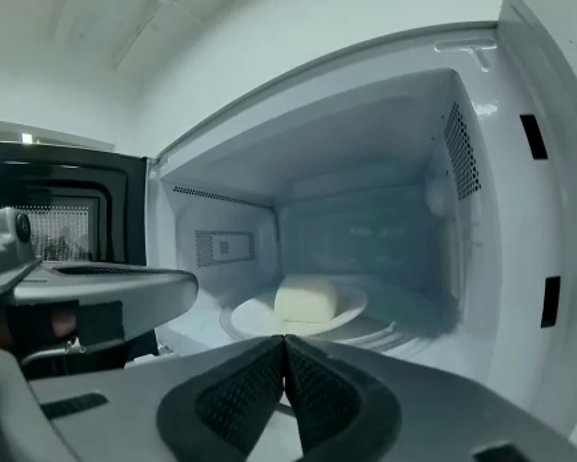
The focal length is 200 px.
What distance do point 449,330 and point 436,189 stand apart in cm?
12.8

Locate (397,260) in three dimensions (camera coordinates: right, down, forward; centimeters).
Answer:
(18.7, 4.9, 31.7)

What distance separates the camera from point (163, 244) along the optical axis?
0.209 metres

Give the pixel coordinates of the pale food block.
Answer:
(305, 298)

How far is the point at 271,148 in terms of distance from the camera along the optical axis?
0.189 metres

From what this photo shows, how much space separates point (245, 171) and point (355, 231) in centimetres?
22.3

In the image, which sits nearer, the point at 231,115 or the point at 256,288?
the point at 231,115

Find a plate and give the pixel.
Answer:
(248, 318)

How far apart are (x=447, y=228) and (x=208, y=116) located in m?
0.230

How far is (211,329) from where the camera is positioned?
0.639 feet

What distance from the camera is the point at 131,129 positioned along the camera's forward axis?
1.809 meters

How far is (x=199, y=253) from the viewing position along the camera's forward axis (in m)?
0.274

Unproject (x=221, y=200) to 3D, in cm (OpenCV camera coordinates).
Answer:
(-10.1, -4.7, 29.5)

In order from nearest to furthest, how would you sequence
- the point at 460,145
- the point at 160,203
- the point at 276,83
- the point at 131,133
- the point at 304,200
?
the point at 460,145, the point at 276,83, the point at 160,203, the point at 304,200, the point at 131,133

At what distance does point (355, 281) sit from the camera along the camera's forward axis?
1.140 ft

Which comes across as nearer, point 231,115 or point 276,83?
point 276,83

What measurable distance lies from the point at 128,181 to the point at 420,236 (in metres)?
0.411

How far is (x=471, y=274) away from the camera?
0.103m

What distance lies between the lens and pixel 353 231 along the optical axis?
360 mm
